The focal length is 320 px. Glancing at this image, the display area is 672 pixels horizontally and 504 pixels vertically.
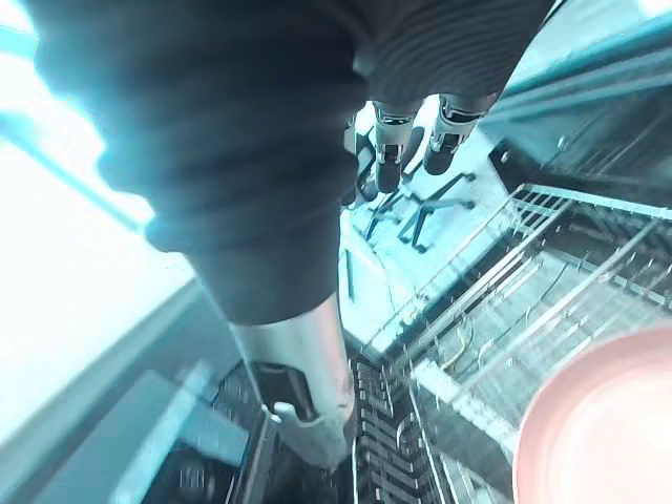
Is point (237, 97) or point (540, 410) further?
point (540, 410)

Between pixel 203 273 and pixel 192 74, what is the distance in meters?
0.033

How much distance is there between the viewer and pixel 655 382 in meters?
0.221

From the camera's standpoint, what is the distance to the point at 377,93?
0.082 meters

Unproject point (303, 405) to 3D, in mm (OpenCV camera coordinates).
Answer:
(-6, 34, 76)

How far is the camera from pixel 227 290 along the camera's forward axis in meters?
0.061

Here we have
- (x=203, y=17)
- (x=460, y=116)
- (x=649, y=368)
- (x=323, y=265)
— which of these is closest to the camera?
(x=203, y=17)

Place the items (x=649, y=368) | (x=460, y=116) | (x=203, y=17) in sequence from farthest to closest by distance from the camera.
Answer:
(x=649, y=368) → (x=460, y=116) → (x=203, y=17)

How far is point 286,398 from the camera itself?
7.5cm

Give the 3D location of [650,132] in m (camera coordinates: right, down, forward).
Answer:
(0.236, -0.096, 0.227)

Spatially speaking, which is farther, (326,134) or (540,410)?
(540,410)

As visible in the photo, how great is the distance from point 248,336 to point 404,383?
512mm

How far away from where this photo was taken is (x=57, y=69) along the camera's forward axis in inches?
1.76

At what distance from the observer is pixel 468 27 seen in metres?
0.061

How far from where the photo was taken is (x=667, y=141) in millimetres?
220

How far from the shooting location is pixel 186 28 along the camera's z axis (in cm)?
4.2

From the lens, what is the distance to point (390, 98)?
0.279 ft

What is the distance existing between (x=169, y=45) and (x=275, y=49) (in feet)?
0.047

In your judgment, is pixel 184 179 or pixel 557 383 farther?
pixel 557 383

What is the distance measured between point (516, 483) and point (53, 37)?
310 millimetres

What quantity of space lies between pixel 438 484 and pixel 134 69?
459mm

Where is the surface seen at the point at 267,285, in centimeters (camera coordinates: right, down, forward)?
(-1.2, 0.4, 6.1)

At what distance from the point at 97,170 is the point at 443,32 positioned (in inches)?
2.75
